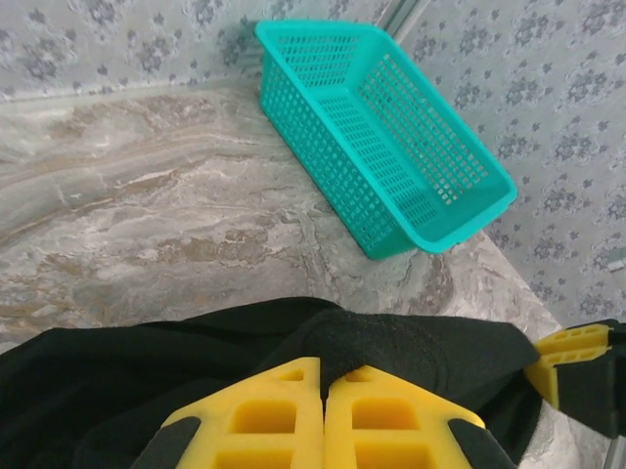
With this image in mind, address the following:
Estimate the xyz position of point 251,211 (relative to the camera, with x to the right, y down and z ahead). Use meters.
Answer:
(-0.076, -0.027, 0.446)

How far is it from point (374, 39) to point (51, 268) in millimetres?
541

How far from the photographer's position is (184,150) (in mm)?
446

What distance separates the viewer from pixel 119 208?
1.231ft

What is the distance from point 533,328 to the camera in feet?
1.87

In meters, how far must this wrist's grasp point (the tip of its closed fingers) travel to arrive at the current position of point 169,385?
0.25

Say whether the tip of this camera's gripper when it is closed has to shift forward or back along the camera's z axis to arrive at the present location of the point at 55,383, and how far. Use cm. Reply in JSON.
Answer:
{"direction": "forward", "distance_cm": 16.9}

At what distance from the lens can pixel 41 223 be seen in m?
0.34

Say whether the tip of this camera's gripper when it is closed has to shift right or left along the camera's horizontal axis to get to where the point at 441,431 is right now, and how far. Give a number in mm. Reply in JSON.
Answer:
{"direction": "right", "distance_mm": 18}

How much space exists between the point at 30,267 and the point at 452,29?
0.67m

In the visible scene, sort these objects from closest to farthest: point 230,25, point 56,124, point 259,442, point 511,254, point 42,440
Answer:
point 259,442 → point 42,440 → point 56,124 → point 230,25 → point 511,254

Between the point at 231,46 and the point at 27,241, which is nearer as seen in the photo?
the point at 27,241

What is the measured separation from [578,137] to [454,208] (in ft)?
0.69

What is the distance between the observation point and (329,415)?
6.4 cm

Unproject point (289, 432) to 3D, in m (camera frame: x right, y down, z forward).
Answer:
(-0.005, 0.036, 0.070)

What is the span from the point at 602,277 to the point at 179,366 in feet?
2.10

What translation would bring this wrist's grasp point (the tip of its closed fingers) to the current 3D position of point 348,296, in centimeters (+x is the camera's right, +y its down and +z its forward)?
(3.5, 3.6, 35.4)

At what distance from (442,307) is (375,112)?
341 millimetres

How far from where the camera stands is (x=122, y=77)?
1.493 feet

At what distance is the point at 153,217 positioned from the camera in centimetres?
38.6

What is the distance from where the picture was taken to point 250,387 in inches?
2.90

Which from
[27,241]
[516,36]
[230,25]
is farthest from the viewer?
[516,36]

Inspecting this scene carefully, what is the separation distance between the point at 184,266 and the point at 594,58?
0.60 meters

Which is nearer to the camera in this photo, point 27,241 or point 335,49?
point 27,241

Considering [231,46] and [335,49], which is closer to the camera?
[231,46]

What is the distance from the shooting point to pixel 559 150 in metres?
0.59

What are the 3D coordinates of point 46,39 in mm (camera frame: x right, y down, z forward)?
(-263, -190, 368)
